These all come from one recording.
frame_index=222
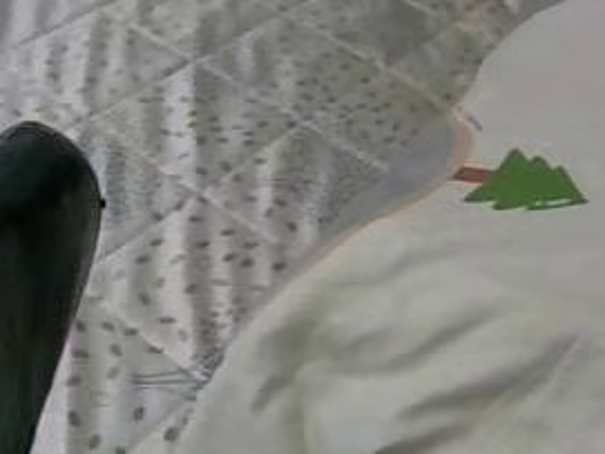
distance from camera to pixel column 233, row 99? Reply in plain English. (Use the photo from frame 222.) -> Roughly 61.3 cm.
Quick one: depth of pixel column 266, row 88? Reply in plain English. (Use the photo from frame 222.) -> Roughly 62.4 cm.
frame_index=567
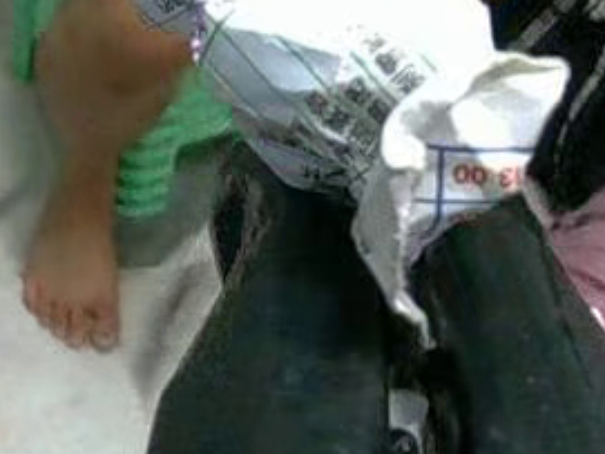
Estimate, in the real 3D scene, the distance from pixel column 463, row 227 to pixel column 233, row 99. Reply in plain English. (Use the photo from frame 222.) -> approx 27.6 cm
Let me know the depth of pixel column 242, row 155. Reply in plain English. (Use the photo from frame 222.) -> 57.5 cm or so.
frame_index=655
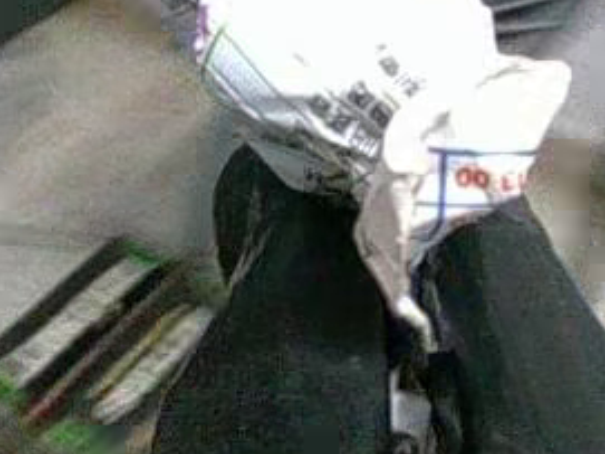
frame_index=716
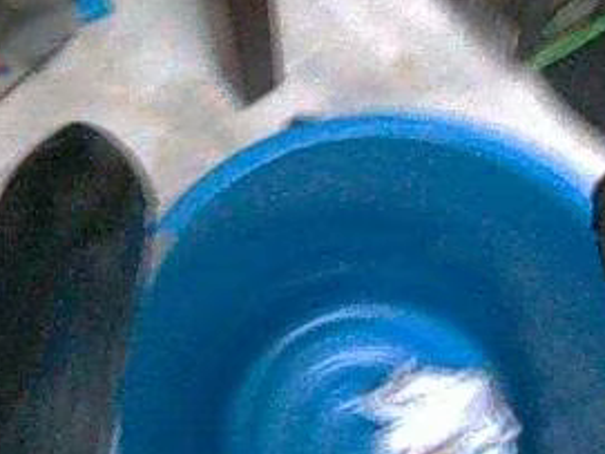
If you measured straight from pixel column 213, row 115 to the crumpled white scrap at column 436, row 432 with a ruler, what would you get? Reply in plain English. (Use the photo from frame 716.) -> My estimate is 29.8 cm.
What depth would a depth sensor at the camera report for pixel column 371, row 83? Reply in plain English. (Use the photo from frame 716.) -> Pixel column 371, row 83 sits about 73.1 cm away.
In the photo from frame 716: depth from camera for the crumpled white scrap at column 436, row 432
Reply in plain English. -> Depth: 62.4 cm.
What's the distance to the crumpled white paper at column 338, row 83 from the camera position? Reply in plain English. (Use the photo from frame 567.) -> Its depth is about 6.9 cm.
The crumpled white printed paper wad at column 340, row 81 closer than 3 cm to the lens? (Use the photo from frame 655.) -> Nope.
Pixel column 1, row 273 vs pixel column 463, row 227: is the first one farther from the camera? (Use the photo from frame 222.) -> Nope.
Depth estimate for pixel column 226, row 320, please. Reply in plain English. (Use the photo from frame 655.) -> Looks like 6.7 cm.
